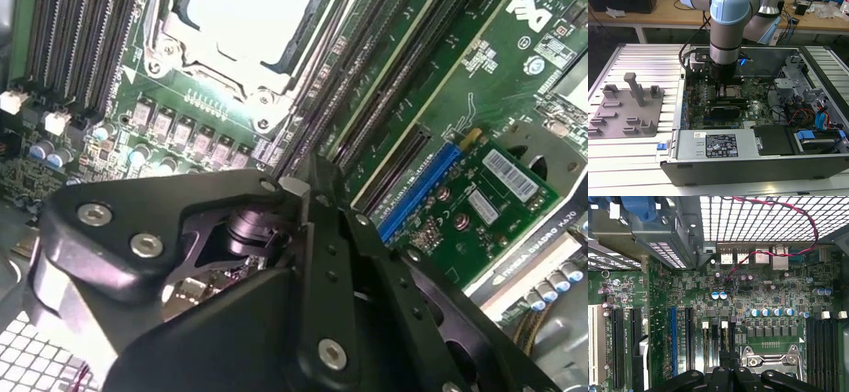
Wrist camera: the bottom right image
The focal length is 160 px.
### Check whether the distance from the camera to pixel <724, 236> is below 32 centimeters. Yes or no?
yes

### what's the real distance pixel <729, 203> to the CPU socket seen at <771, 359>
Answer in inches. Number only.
6.7

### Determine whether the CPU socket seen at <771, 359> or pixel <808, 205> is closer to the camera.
pixel <808, 205>

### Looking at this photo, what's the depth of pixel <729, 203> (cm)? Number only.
9.0

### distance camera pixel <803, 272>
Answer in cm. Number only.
19.7

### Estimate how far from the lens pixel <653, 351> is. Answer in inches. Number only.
4.9

